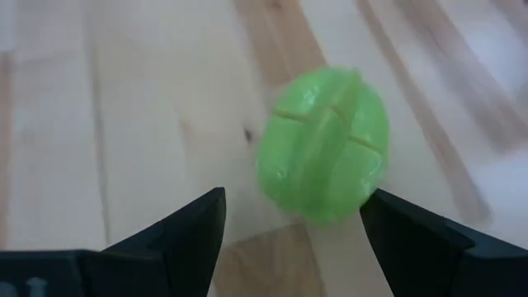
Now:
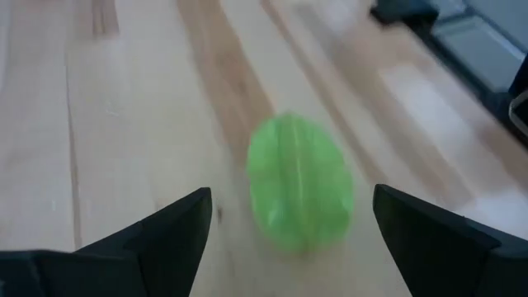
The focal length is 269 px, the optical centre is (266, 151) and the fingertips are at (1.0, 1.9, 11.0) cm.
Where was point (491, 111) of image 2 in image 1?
out of view
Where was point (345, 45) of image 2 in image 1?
out of view
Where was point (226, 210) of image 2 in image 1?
[255, 133]
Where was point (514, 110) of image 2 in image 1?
out of view
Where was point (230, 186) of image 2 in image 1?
[260, 108]
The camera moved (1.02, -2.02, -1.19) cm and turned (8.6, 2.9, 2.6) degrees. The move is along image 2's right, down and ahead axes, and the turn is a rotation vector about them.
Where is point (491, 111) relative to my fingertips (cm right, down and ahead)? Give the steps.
Same point in image 1: out of view, so can't triangulate
Depth by eye ≈ 18.5 cm
Right of the camera ≈ 15.7 cm
Down from the camera ≈ -2.8 cm
Offset = (right, down, depth) − fingertips = (15.7, -2.8, 18.5) − (1.0, 1.9, 11.0) = (14.7, -4.7, 7.5) cm
Would the fingertips close on that exact spot? no
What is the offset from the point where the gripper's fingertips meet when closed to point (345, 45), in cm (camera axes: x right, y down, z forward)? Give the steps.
Same point in image 1: out of view, so can't triangulate
Depth by eye ≈ 21.7 cm
Right of the camera = (x − centre x) × depth ÷ focal length = (345 − 266) × 21.7 ÷ 269 = 6.4 cm
Down from the camera = (y − centre y) × depth ÷ focal length = (45 − 151) × 21.7 ÷ 269 = -8.6 cm
Offset = (right, down, depth) − fingertips = (6.4, -8.6, 21.7) − (1.0, 1.9, 11.0) = (5.4, -10.5, 10.7) cm
Would the fingertips close on that exact spot? no
